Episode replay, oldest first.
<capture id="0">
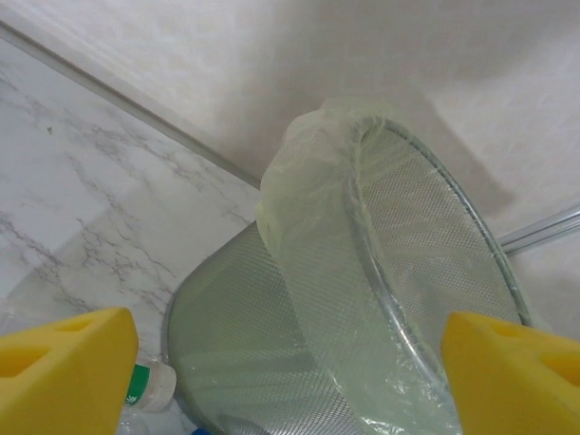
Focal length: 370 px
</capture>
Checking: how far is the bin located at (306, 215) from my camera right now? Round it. around 9 inches
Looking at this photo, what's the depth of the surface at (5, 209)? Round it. around 13 inches
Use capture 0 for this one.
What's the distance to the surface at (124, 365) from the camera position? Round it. around 4 inches
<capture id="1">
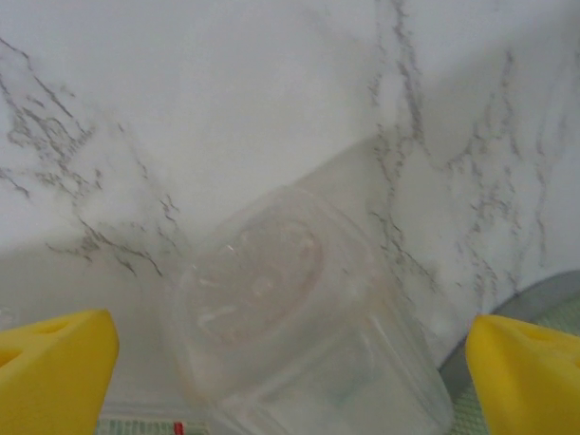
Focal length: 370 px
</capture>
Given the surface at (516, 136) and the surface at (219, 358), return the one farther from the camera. the surface at (516, 136)
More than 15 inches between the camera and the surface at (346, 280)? no
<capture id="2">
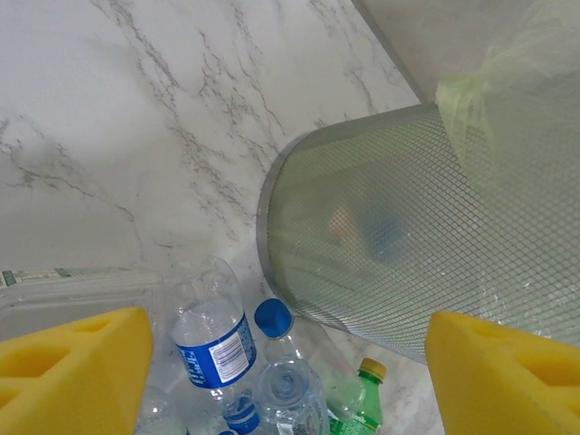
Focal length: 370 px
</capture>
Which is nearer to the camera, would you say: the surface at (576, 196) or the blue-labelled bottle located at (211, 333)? the surface at (576, 196)
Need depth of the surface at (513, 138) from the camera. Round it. around 7 inches
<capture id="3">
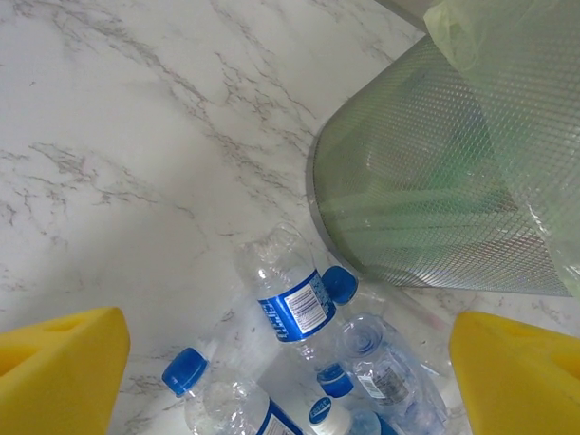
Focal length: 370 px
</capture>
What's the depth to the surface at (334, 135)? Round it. around 14 inches
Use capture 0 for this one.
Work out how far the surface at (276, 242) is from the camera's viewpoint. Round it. around 10 inches
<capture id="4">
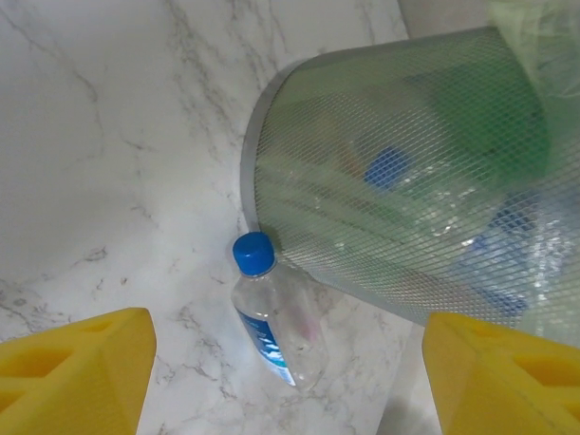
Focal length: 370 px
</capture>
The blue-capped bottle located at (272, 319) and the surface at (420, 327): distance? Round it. around 23 inches
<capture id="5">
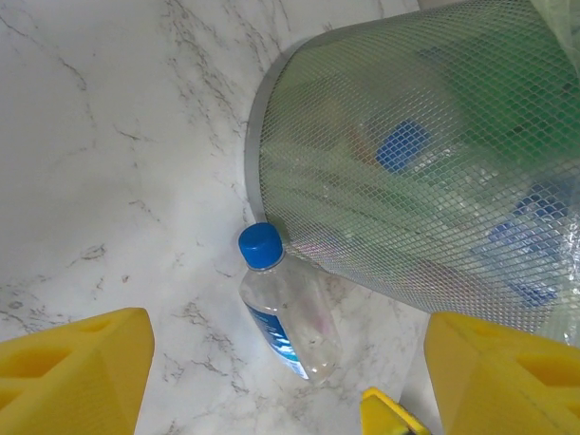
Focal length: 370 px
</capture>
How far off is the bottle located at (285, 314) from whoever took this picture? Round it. around 11 inches
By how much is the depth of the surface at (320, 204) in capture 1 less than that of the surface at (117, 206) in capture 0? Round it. 11 inches
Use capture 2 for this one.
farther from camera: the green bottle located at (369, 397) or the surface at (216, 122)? the green bottle located at (369, 397)
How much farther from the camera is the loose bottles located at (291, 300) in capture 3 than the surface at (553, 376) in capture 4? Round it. 9 inches
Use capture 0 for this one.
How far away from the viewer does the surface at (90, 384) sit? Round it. around 3 inches
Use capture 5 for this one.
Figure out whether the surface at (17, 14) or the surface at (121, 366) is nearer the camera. the surface at (121, 366)
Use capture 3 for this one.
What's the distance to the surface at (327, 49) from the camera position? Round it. around 17 inches
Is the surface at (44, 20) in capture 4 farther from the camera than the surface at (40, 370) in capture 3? yes
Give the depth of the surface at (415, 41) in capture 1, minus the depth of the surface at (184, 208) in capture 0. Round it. -14 inches
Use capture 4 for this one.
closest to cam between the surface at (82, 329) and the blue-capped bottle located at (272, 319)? the surface at (82, 329)
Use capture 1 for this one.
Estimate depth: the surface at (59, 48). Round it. around 4 inches
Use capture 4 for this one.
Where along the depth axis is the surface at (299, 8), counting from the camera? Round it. around 13 inches
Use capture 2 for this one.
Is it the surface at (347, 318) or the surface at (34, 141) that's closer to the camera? the surface at (34, 141)
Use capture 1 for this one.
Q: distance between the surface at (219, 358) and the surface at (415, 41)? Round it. around 6 inches
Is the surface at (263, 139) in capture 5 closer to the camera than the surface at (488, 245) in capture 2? no
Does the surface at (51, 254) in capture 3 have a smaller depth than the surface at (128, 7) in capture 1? no
